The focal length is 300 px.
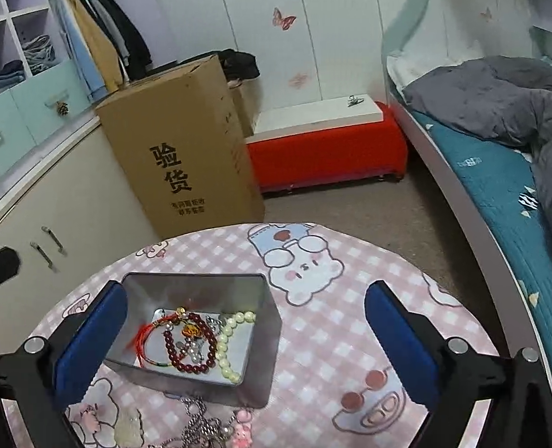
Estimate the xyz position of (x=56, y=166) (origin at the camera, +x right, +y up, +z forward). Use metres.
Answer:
(-0.705, 0.175, 0.757)

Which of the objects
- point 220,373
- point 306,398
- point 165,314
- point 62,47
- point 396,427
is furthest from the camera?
point 62,47

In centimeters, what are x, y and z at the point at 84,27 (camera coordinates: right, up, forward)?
(-78.5, 81.7, 85.0)

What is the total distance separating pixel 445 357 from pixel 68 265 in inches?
39.97

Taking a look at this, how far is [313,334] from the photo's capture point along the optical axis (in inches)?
9.92

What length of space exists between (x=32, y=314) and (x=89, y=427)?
659 millimetres

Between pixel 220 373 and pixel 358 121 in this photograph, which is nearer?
pixel 220 373

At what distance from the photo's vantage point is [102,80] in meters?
0.98

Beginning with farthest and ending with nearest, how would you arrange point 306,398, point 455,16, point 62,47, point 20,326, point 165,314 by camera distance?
point 455,16 → point 62,47 → point 20,326 → point 165,314 → point 306,398

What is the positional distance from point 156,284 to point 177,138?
83.8 centimetres

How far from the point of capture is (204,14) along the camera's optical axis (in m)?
1.24

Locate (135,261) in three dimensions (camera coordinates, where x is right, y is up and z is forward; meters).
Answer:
(-0.191, -0.054, 0.376)

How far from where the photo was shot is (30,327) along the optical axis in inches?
23.38

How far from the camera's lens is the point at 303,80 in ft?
4.85

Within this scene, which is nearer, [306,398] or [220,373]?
[306,398]

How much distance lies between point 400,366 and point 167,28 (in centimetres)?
167.6

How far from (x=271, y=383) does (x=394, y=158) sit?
1.37m

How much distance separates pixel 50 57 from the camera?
813 mm

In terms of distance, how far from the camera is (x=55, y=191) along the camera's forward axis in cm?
75.3

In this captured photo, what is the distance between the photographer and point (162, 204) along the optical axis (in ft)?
3.89

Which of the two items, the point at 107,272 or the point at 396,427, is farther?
the point at 107,272

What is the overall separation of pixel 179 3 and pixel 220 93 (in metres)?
0.73

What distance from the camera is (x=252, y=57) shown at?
128.5 cm
